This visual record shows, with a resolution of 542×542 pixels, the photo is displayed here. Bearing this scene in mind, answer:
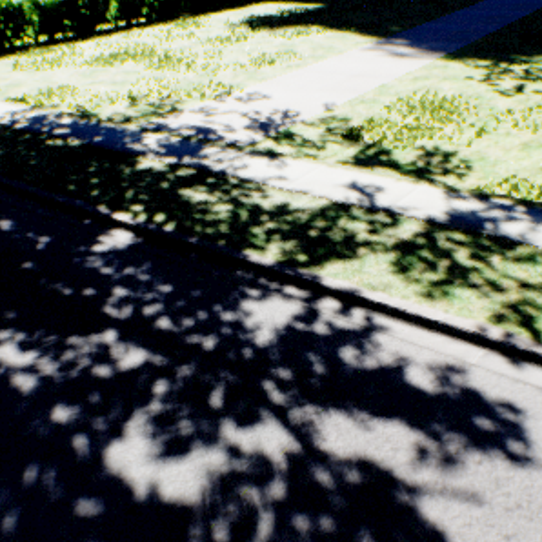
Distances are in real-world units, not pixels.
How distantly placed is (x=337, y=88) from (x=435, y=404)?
458 inches

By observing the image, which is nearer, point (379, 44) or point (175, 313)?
point (175, 313)

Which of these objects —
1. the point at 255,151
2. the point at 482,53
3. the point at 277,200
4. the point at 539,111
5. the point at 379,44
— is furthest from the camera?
the point at 379,44

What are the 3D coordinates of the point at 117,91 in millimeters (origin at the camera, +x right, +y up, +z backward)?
(-3941, 4523, -15605)

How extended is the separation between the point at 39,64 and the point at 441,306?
1840 cm

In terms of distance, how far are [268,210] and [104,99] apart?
8809mm

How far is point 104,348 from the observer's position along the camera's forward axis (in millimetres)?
5898

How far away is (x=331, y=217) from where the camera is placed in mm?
8133

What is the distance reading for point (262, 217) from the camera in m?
8.26

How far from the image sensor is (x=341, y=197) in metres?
8.75

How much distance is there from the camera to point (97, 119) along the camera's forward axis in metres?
13.3

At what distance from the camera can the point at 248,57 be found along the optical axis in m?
19.3

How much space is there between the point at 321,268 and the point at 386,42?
617 inches

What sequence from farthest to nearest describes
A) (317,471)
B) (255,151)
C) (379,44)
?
(379,44) > (255,151) > (317,471)

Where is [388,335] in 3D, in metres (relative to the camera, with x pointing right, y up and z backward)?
(1.19, -0.67, -5.85)

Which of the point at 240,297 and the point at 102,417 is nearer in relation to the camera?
the point at 102,417

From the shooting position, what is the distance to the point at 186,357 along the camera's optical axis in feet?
18.7

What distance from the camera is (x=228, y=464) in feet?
14.5

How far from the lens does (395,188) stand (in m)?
8.95

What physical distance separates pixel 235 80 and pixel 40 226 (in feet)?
30.4

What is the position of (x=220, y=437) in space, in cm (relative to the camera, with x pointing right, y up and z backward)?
(-41, -139, -470)

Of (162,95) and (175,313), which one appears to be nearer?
(175,313)

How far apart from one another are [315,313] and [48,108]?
447 inches
